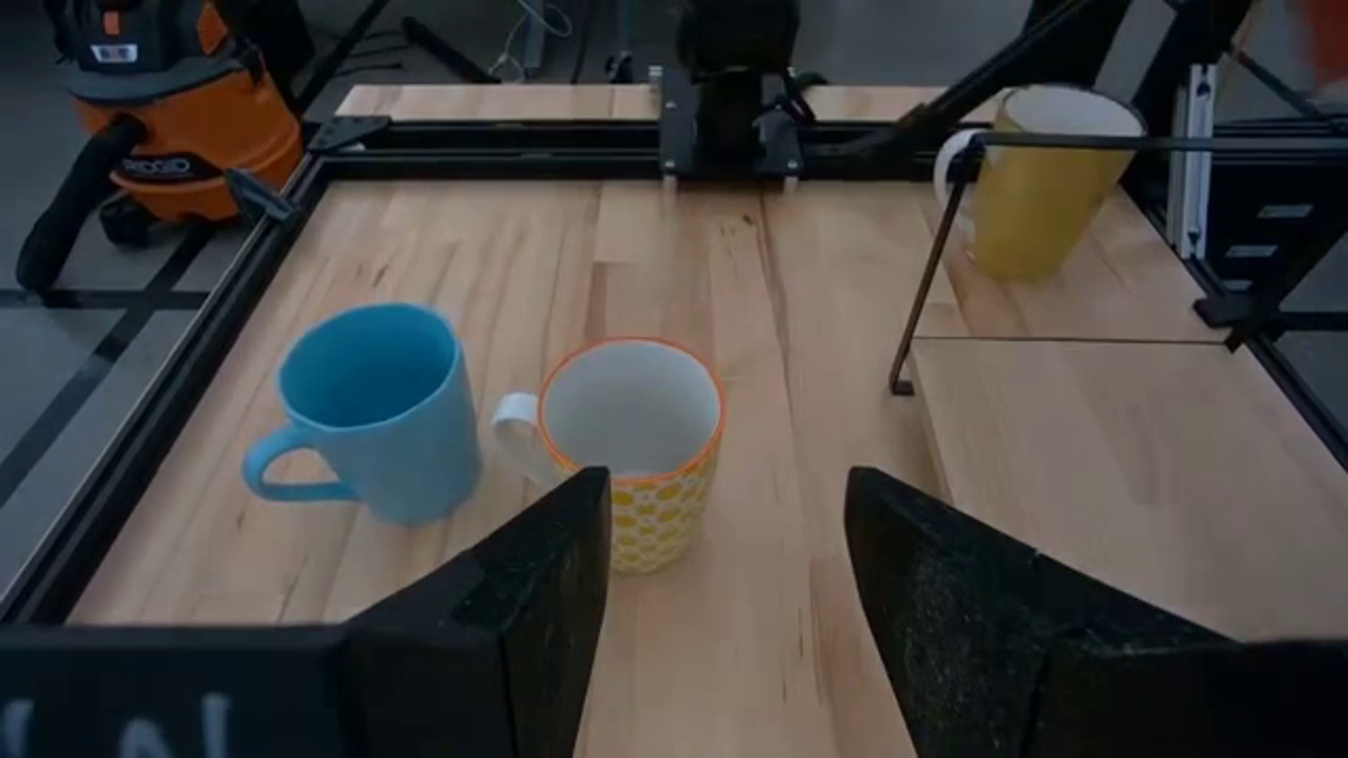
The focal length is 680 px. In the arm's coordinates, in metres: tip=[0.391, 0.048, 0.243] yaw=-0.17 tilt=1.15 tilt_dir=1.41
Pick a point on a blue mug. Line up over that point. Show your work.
Blue mug: at (375, 396)
Going straight down, the gripper lands: below the image
Gap right in the image ≈ -0.186 m
Gap up in the image ≈ 0.204 m
Image right, in the arm's axes = (cos(yaw), sin(yaw)) = (cos(-0.17), sin(-0.17)) = (0.986, -0.169)
Image up, in the arm's axes = (-sin(yaw), cos(yaw)) = (0.169, 0.986)
Move = gap right · image right + gap up · image up = -0.186 · (0.986, -0.169) + 0.204 · (0.169, 0.986) = (-0.149, 0.233) m
Target = tip + move = (0.391, 0.048) + (-0.149, 0.233) = (0.242, 0.281) m
Distance to move = √((-0.149)² + 0.233²) = 0.277 m
Lined up before moving (within 0.02 m)? 0.277 ≥ 0.02, so no
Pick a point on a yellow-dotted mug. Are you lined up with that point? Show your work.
Yellow-dotted mug: at (624, 411)
Going straight down, the gripper lands: below the image
Gap right in the image ≈ -0.042 m
Gap up in the image ≈ 0.168 m
Image right, in the arm's axes = (cos(yaw), sin(yaw)) = (cos(-0.17), sin(-0.17)) = (0.986, -0.169)
Image up, in the arm's axes = (-sin(yaw), cos(yaw)) = (0.169, 0.986)
Move = gap right · image right + gap up · image up = -0.042 · (0.986, -0.169) + 0.168 · (0.169, 0.986) = (-0.013, 0.173) m
Target = tip + move = (0.391, 0.048) + (-0.013, 0.173) = (0.378, 0.221) m
Distance to move = √((-0.013)² + 0.173²) = 0.173 m
Lined up (within 0.02 m)? 0.173 ≥ 0.02, so no
